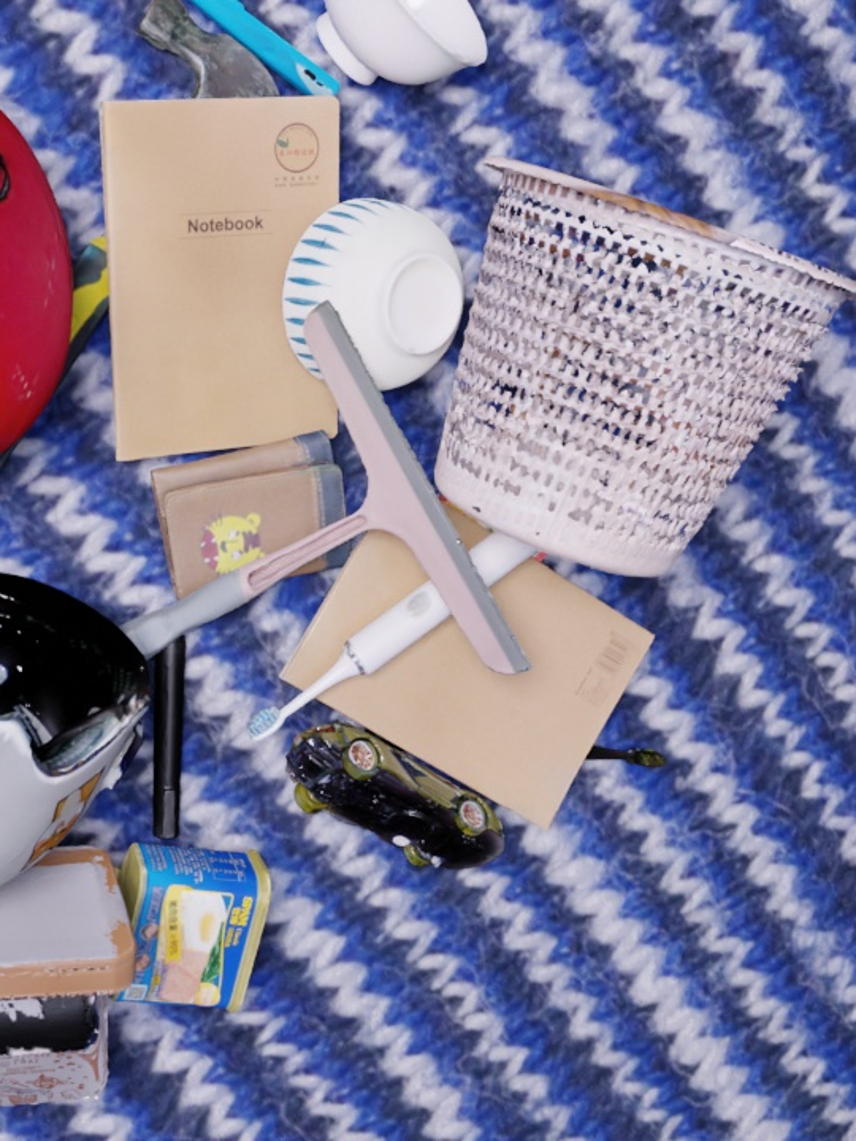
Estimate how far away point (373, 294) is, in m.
0.843
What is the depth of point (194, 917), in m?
0.885
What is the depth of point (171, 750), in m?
0.911
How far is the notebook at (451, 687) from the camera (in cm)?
93.6
